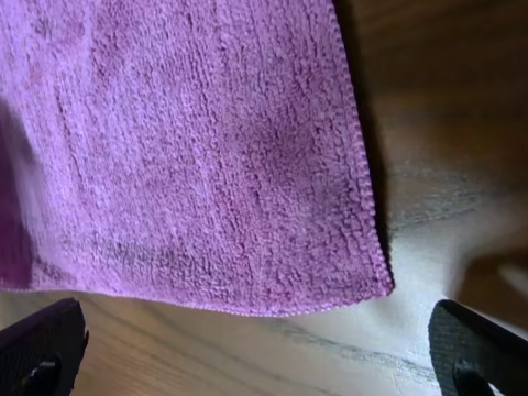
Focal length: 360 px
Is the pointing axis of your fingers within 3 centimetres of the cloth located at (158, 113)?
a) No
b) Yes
a)
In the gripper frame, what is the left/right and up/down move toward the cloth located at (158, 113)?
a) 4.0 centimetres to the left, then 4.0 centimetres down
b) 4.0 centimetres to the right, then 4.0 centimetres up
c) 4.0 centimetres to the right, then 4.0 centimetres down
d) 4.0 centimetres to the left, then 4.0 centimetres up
d)
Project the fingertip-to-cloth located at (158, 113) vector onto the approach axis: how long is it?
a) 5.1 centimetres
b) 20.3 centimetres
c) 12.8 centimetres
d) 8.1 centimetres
d)
